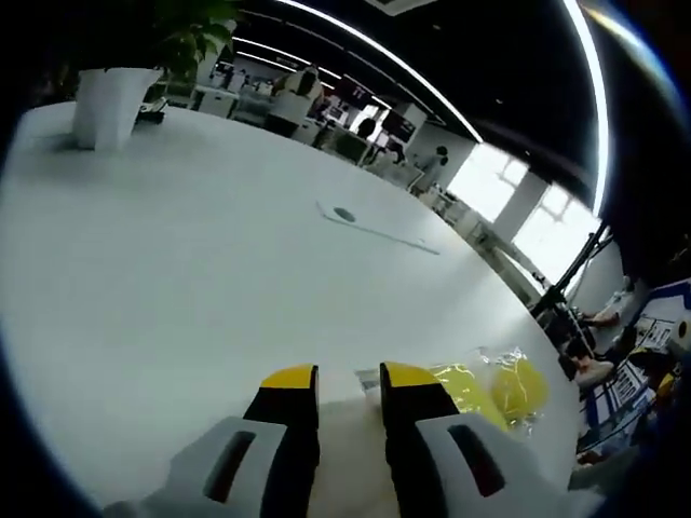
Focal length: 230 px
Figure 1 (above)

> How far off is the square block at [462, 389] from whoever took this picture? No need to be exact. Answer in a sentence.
It's about 121 millimeters away.
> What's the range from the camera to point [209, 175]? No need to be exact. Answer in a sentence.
The depth is 258 millimeters.
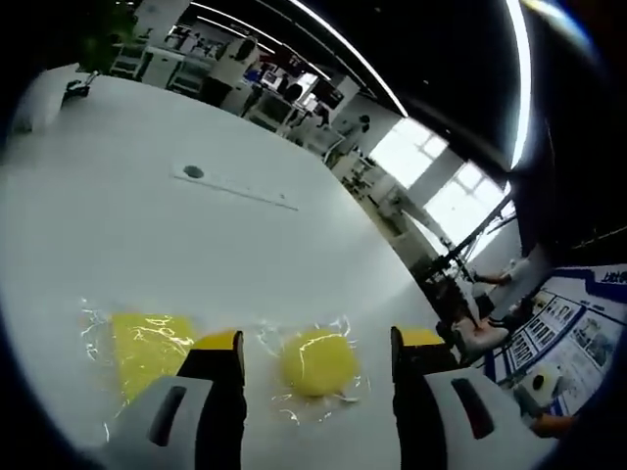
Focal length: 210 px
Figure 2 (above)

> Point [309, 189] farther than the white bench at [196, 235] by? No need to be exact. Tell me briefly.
Around 387 millimeters deeper.
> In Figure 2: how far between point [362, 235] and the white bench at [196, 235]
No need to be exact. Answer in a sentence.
That's roughly 504 millimeters.
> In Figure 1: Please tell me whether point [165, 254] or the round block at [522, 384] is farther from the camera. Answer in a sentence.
The round block at [522, 384] is further away.
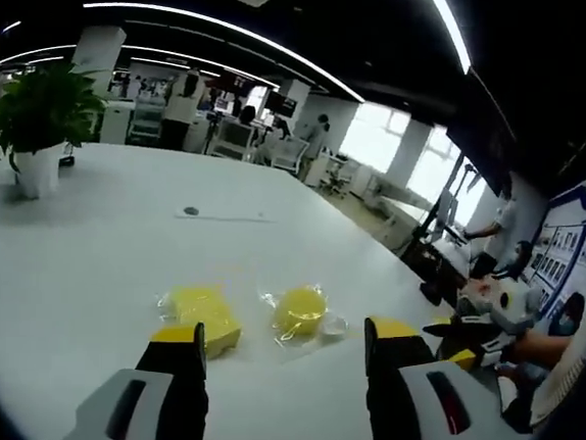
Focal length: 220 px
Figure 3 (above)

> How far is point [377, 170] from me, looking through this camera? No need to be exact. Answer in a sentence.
The depth is 4978 millimeters.
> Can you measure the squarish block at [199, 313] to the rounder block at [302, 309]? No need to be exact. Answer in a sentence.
I get 159 millimeters.
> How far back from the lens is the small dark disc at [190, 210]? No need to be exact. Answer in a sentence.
I'd estimate 506 millimeters.
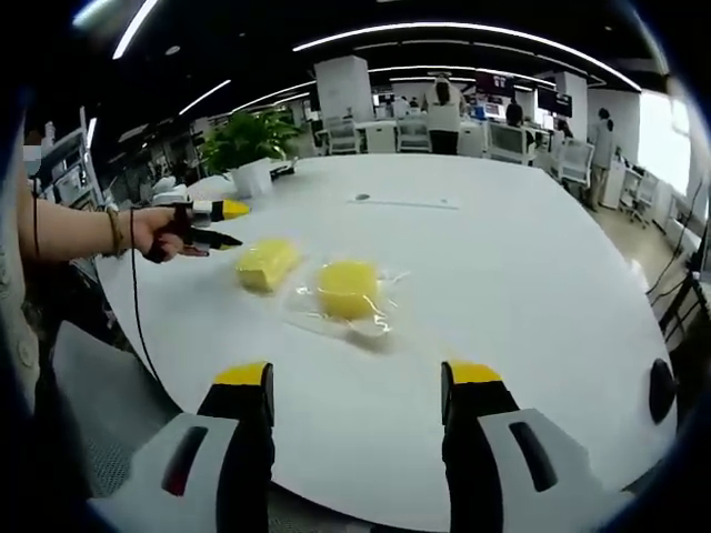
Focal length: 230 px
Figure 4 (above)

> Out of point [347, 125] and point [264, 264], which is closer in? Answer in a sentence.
It's point [264, 264].
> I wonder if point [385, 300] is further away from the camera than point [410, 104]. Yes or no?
No.
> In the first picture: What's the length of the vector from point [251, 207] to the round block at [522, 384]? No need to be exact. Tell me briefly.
368 millimeters or so.
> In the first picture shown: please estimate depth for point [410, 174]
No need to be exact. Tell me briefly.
Approximately 2913 millimeters.
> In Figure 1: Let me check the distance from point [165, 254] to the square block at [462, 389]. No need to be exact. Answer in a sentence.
It's about 236 millimeters.
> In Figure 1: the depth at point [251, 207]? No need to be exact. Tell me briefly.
Close to 249 millimeters.
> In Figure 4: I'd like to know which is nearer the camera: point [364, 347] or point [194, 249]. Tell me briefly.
Point [364, 347], it seems.
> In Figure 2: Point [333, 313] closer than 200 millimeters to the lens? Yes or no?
No.
